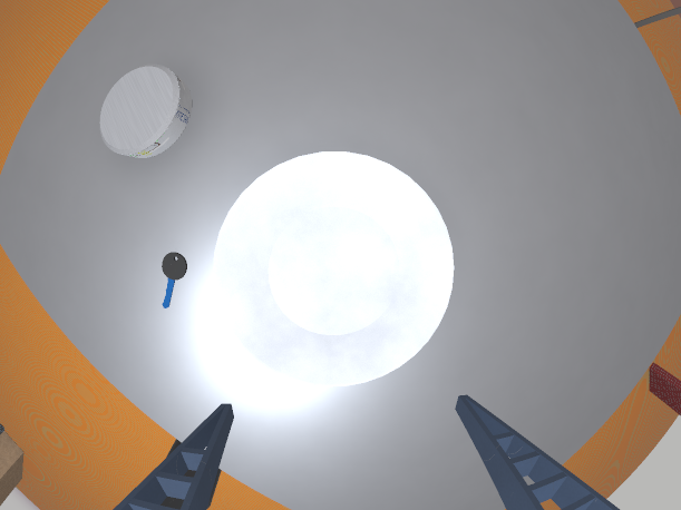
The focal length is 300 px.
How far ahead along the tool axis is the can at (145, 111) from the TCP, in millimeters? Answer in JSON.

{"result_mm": 137}

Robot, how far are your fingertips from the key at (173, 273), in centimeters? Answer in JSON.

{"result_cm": 22.1}

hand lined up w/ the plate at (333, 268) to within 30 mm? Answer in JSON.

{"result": true}

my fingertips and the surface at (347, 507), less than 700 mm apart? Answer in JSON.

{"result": true}

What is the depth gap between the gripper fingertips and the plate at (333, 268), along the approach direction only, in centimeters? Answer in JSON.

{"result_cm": 16.6}

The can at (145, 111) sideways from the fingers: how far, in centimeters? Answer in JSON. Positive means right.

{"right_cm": -14.9}

